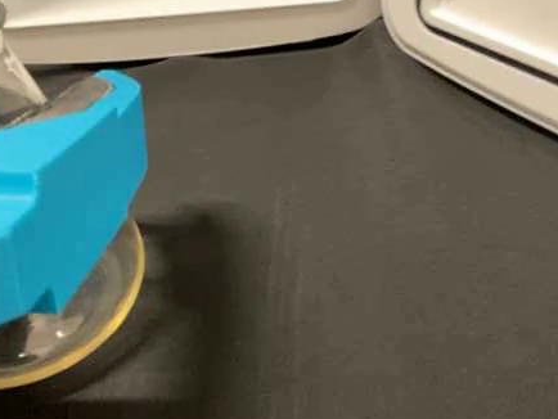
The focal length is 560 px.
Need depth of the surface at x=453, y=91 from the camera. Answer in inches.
11.9 in, roughly.

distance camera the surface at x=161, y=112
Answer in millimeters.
It's 290 mm away.

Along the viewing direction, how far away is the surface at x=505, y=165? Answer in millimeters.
Estimated at 257 mm.

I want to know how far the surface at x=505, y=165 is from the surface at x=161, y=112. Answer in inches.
Around 6.7 in, point to point.

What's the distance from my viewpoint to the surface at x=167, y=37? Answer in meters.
Close to 0.323 m.

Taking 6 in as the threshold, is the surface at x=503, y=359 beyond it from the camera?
yes

